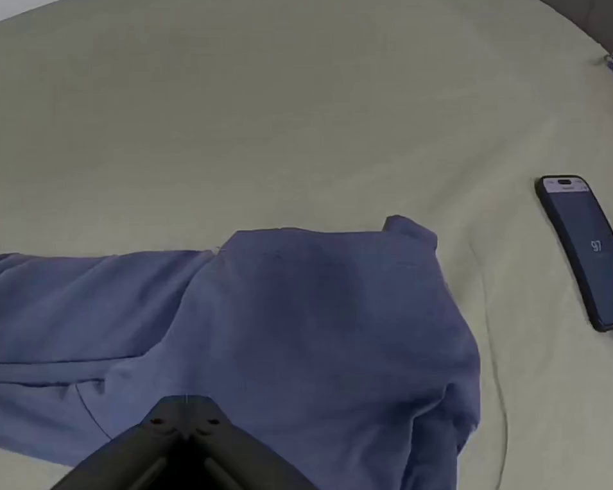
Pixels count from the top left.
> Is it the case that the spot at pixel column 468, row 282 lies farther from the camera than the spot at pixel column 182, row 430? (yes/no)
Yes.
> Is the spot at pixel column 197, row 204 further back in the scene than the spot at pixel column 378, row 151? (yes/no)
No.
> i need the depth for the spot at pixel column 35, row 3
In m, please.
Approx. 0.738m.
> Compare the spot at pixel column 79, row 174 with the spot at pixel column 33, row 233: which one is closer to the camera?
The spot at pixel column 33, row 233.
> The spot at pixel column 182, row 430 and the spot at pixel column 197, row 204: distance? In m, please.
Approx. 0.215m.
